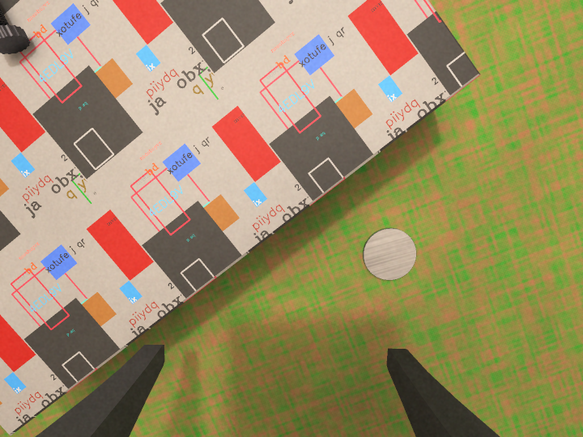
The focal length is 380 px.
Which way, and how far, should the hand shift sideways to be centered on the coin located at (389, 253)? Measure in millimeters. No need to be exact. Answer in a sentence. To line the gripper up with the coin located at (389, 253), it needs to move 47 mm right.
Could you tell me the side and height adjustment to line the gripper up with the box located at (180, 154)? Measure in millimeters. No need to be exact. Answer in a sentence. Pointing the fingers straight at the box located at (180, 154) calls for a shift of 29 mm left and 64 mm up.
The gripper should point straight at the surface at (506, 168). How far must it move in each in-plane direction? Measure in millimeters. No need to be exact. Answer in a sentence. To face the surface at (506, 168) head-on, the hand should translate 94 mm right and 58 mm up.
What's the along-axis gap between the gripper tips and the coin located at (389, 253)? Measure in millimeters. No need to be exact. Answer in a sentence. Along the tool axis, the coin located at (389, 253) sits beyond the tool tip by 40 mm.
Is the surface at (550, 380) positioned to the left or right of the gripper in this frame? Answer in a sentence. Aligning the TCP with the surface at (550, 380) requires a shift to the right.
